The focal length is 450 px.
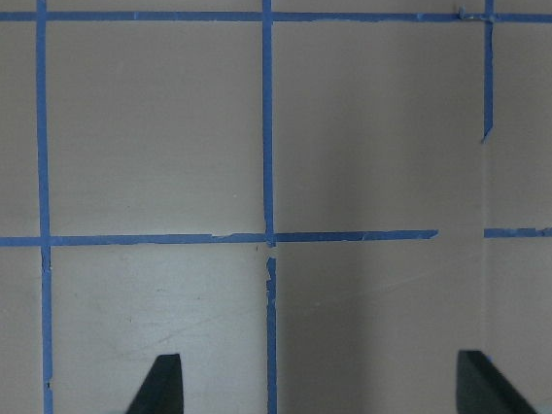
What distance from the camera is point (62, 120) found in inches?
19.00

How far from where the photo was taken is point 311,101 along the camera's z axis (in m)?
0.49

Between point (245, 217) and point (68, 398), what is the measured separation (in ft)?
0.90

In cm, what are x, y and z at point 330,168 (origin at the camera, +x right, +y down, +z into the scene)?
(6.0, -4.2, 49.2)

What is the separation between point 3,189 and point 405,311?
0.46 metres

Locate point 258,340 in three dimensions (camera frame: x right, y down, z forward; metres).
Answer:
(-0.019, 0.146, 0.496)

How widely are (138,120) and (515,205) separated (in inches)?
16.73

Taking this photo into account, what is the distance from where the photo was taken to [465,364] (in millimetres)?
138

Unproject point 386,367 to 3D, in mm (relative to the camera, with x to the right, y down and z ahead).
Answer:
(122, 178, 501)

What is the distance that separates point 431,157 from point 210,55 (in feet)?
0.87

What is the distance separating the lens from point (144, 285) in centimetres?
49.1

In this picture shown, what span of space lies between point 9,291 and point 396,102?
0.47 meters

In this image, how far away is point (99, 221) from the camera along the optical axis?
487 mm

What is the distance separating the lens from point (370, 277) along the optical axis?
19.57 inches

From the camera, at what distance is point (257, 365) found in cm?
49.7

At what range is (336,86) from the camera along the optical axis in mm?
490

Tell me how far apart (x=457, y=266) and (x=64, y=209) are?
0.43 metres

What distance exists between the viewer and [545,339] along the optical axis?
0.51m
